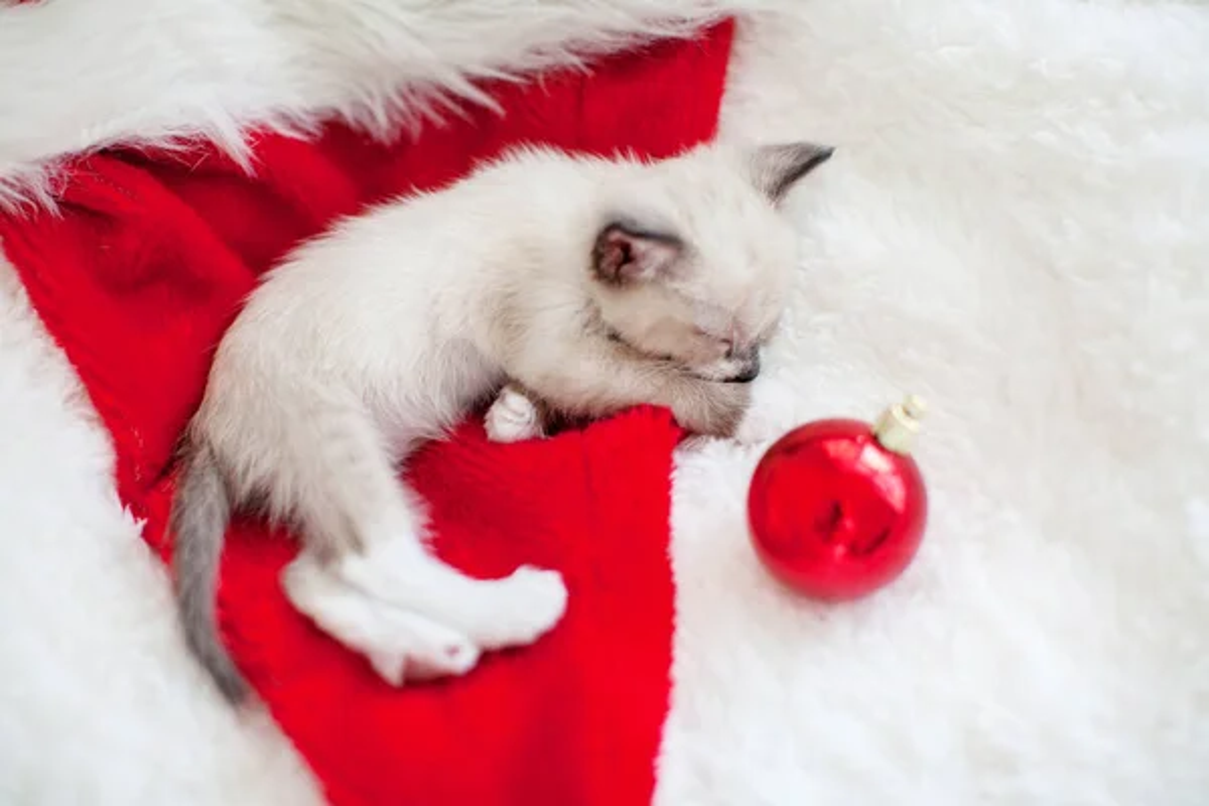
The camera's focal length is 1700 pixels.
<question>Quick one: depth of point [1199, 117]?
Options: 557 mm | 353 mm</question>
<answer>557 mm</answer>
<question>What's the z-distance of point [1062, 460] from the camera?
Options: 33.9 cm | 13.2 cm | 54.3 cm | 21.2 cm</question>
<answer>54.3 cm</answer>
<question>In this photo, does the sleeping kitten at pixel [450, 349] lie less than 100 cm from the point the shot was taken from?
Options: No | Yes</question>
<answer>Yes</answer>
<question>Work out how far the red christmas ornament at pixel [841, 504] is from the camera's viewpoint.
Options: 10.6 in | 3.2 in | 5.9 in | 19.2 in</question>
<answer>19.2 in</answer>
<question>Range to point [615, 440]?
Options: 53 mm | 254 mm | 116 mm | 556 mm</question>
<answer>556 mm</answer>
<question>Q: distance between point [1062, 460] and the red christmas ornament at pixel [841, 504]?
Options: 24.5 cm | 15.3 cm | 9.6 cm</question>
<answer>9.6 cm</answer>
